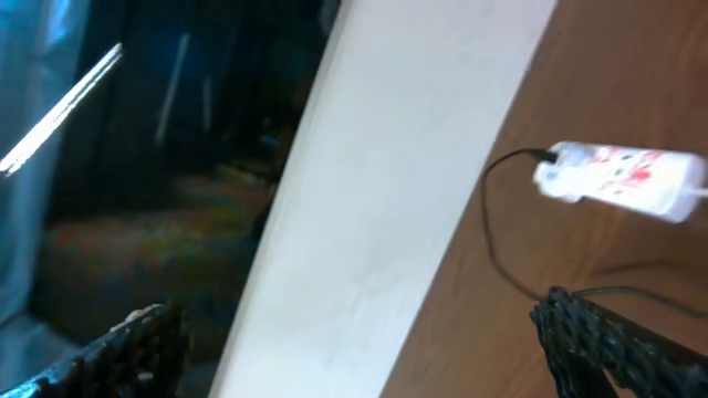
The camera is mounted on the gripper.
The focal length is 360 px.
i need the depth for pixel (448, 70)
In m, please.

0.694 metres

Guess how far pixel (357, 202) is from the lens. In m, please.

0.744 metres

I'd like to know which is nearer the camera: pixel (179, 228) or pixel (581, 325).

pixel (581, 325)

nearer the camera? pixel (431, 48) or pixel (545, 318)

pixel (545, 318)

Pixel (472, 263) — depth? In m, please.

0.654 metres

How far off is pixel (448, 70) from pixel (431, 48)? In m, please.

0.053 metres

